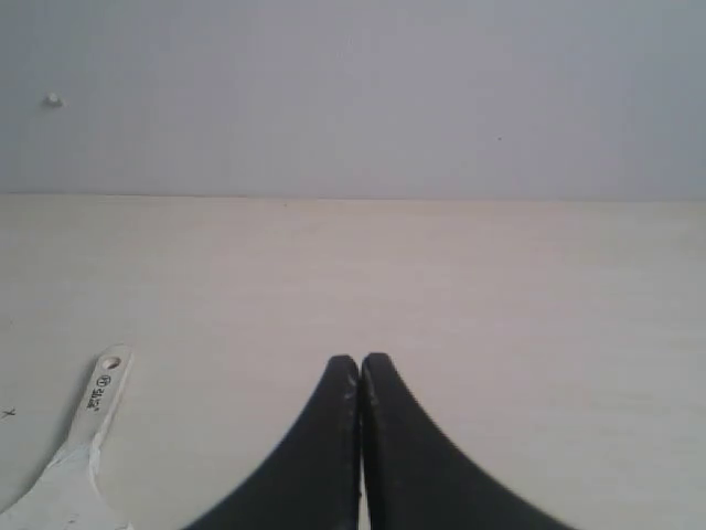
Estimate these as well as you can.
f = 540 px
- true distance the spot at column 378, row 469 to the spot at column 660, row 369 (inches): 16
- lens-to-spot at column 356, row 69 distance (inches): 24
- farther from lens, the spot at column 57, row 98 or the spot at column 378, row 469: spot at column 57, row 98
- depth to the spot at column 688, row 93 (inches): 23
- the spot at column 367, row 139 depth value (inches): 25
